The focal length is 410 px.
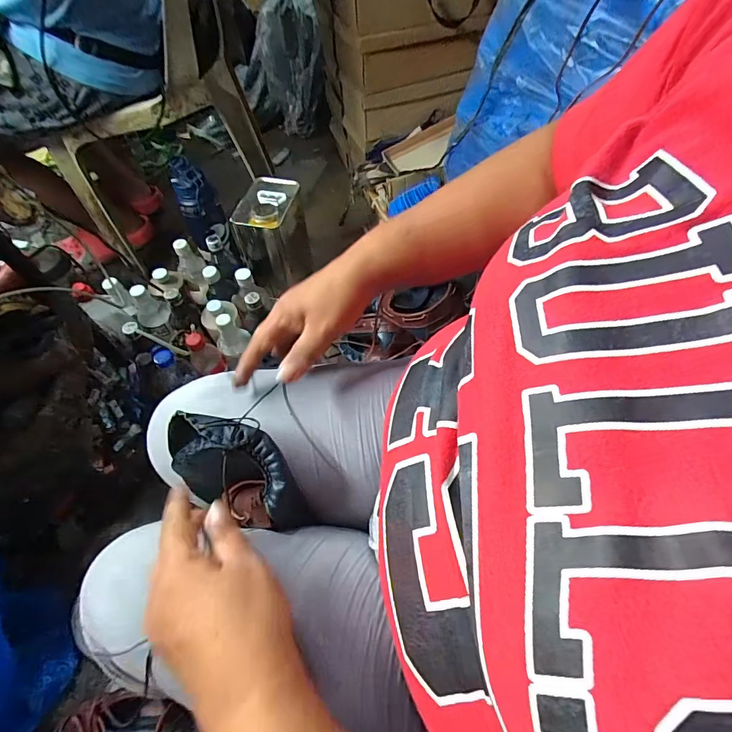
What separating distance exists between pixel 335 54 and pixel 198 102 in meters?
0.387

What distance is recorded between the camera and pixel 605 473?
13.5 cm

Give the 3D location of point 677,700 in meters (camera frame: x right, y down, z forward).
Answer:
(0.076, 0.081, 0.099)

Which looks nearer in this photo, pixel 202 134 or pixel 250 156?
pixel 250 156

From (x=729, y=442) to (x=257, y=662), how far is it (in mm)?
214

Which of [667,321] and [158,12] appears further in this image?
[158,12]

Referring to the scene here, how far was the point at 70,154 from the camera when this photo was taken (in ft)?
2.643

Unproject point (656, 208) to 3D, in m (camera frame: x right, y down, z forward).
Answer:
(0.115, -0.062, 0.161)

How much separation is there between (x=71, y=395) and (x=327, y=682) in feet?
1.776

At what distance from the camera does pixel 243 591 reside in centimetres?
21.8

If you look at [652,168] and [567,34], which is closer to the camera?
[652,168]

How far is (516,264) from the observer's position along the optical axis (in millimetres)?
193

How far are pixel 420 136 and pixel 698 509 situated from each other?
1.080 m

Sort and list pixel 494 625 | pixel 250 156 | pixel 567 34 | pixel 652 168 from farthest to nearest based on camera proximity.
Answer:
pixel 250 156
pixel 567 34
pixel 652 168
pixel 494 625

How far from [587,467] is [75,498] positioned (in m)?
0.840

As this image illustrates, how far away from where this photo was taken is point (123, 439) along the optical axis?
757mm

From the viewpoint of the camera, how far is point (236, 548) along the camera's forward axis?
0.243 metres

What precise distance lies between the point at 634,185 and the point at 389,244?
0.183 m

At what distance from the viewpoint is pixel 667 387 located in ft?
0.451

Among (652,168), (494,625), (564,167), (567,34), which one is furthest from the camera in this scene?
(567,34)

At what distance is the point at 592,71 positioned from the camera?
508 millimetres

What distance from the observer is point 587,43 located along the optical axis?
19.62 inches

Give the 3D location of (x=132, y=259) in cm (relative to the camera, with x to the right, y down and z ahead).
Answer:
(-57.9, -26.5, 101.0)
